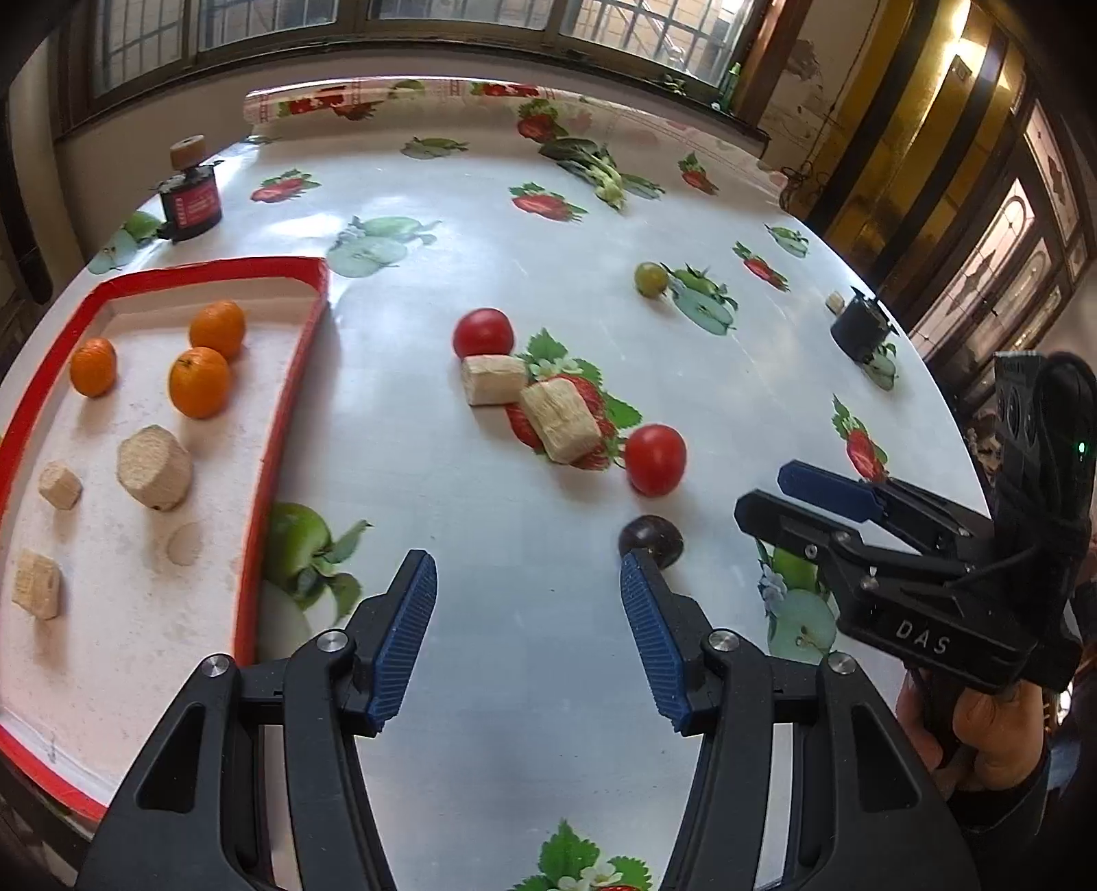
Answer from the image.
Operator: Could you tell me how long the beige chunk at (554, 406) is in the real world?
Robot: About 3.8 cm
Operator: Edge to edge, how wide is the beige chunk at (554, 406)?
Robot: About 2.6 cm
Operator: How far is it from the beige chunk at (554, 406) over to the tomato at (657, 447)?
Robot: About 5.1 cm
